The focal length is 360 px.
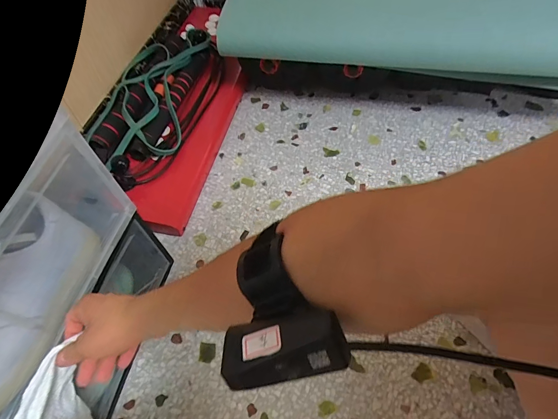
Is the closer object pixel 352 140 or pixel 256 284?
pixel 256 284

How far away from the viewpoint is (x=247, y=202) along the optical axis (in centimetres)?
76.9

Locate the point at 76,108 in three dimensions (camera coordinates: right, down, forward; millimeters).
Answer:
(-431, -216, 758)

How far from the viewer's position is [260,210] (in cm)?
75.8

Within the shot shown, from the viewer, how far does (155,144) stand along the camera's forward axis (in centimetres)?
80.0

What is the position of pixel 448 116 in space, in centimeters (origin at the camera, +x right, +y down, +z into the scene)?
(41.6, -22.7, 87.3)

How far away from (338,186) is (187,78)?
467 mm

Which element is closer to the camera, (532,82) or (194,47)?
(532,82)

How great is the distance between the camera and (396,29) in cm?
63.4

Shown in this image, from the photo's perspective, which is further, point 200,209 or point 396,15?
point 200,209

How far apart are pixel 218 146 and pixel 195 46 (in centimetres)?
29.2

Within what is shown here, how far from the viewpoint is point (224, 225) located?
744 mm

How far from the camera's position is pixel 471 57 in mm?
748

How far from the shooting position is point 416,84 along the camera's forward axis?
90.7cm

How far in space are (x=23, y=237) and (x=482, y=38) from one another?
2.722 feet

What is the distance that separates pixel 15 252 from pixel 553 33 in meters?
1.049

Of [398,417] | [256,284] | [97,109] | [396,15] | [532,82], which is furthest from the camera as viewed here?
[97,109]

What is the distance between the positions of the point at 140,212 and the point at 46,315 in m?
0.386

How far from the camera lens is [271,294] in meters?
0.221

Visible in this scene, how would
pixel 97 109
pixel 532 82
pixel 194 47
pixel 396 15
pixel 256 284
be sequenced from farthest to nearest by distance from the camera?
pixel 194 47, pixel 97 109, pixel 532 82, pixel 396 15, pixel 256 284

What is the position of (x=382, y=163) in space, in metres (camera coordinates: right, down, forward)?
(0.236, -0.104, 0.814)

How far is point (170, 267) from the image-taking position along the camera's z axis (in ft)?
2.210

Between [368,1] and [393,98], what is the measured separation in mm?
389
